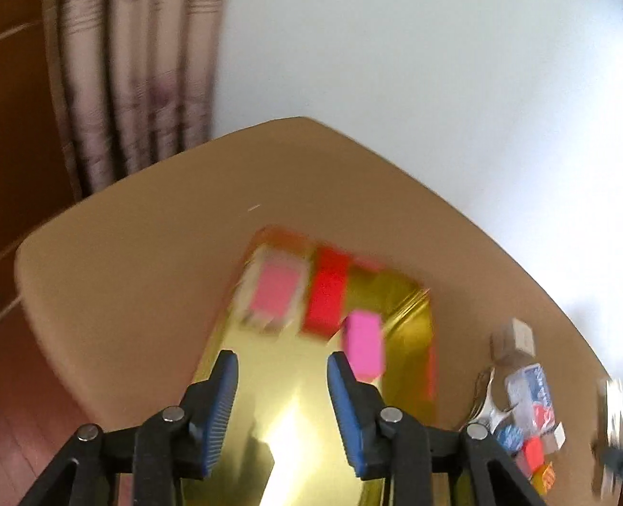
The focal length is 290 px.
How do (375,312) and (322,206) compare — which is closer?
(375,312)

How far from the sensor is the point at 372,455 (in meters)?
0.061

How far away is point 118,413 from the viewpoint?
0.153m

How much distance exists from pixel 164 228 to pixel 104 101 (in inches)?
18.59

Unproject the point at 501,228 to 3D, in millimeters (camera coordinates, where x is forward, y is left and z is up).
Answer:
(510, -389, 59)

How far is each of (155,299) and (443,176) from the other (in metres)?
0.537

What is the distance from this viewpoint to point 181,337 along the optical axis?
0.678 ft

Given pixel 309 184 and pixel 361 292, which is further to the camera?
pixel 309 184

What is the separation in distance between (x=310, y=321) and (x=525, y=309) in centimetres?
37.6

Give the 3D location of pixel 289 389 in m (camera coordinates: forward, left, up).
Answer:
(0.206, 0.016, -0.103)

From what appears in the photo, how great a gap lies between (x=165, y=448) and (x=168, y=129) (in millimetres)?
782

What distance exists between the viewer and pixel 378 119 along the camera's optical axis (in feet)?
1.757

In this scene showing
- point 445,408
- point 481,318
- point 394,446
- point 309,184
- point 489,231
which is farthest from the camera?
point 489,231

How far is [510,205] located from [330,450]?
53.6 centimetres

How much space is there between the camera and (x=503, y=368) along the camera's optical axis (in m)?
0.284

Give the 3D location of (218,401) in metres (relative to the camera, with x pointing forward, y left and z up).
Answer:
(0.078, 0.028, -0.045)

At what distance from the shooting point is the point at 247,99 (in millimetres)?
653

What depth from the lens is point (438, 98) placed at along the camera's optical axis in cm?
45.1

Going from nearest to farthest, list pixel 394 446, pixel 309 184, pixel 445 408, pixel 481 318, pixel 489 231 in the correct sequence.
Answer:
pixel 394 446 < pixel 445 408 < pixel 481 318 < pixel 309 184 < pixel 489 231

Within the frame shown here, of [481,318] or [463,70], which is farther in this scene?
[463,70]

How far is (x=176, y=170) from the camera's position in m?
0.339

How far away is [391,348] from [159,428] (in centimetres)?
22.5

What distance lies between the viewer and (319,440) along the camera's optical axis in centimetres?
18.4
